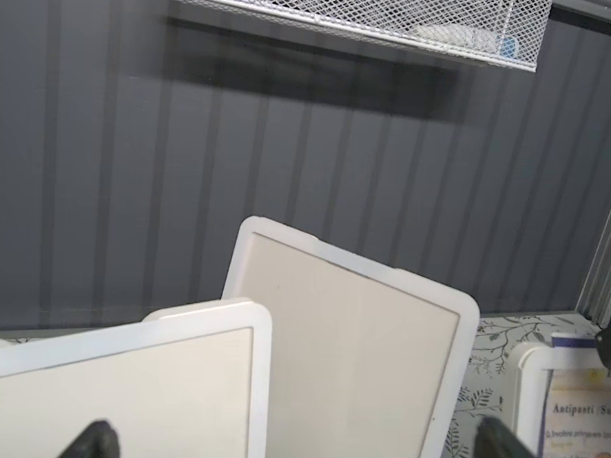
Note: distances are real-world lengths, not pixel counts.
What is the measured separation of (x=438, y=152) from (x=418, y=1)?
252 mm

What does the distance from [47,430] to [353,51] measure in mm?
489

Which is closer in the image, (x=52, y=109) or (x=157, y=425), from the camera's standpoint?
(x=157, y=425)

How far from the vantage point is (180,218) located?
1.809 ft

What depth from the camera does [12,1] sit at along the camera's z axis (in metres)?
0.41

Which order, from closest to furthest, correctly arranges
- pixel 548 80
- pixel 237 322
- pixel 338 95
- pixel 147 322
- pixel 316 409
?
pixel 147 322 < pixel 237 322 < pixel 316 409 < pixel 338 95 < pixel 548 80

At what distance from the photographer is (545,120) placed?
69.1 centimetres

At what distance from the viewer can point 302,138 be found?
0.57 meters

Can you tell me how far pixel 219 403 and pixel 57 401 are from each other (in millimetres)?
66

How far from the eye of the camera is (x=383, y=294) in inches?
11.74

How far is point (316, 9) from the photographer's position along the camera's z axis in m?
0.40

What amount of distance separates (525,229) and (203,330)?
686mm

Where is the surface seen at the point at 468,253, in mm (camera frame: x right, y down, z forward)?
(251, 32, 736)

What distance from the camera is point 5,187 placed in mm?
467

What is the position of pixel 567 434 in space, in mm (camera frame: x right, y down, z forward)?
(135, 98, 255)

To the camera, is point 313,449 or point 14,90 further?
point 14,90

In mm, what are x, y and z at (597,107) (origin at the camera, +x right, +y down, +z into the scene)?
(451, -178, 716)

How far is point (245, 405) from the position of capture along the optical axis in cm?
21.8

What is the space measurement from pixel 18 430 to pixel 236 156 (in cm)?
41.0

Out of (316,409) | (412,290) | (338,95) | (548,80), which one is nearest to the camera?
(412,290)

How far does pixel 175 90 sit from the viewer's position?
492mm

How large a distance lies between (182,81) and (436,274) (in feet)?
1.52

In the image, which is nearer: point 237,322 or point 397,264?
point 237,322
